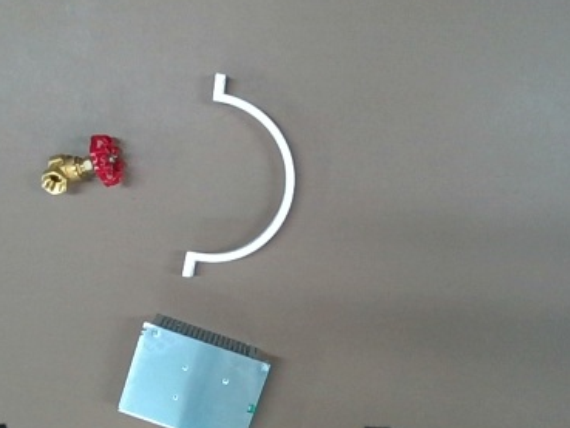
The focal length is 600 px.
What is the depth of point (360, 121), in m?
0.577
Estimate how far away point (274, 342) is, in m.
0.617
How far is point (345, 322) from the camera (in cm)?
60.8
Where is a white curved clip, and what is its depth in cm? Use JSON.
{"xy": [223, 96], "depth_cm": 56.3}
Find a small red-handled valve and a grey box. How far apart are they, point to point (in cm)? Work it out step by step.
Small red-handled valve: at (65, 169), depth ≈ 58.0 cm
Grey box: at (195, 382), depth ≈ 59.0 cm
Offset in the image plane ≈ 24.4 cm
Depth offset = 59.0 - 58.0 = 1.0 cm
Distance = √(offset in the image plane² + depth offset²) = √(24.4² + 1.0²) = 24.4 cm
